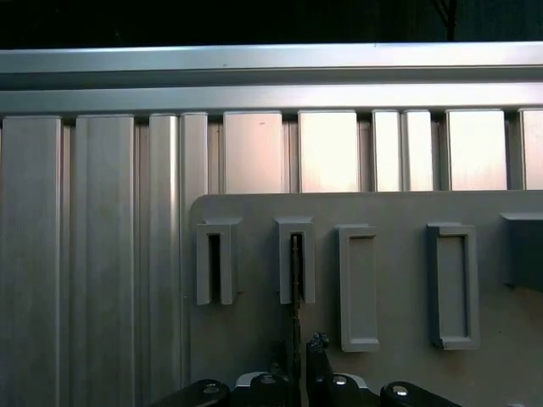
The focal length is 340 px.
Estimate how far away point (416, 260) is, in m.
0.17
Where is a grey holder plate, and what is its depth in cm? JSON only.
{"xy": [416, 305], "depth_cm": 16.8}
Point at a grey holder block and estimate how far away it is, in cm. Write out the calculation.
Position in the image: (453, 284)
Endpoints: (451, 223), (455, 349)
Size in pixels = √((455 − 451)² + (349 − 223)²) = 126 px
Actual size ≈ 5.9 cm
Distance = focal length × actual size ÷ size in pixels = 340 × 5.9 ÷ 126 = 15.9 cm
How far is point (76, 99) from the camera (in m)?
0.18
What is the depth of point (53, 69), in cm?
17.6
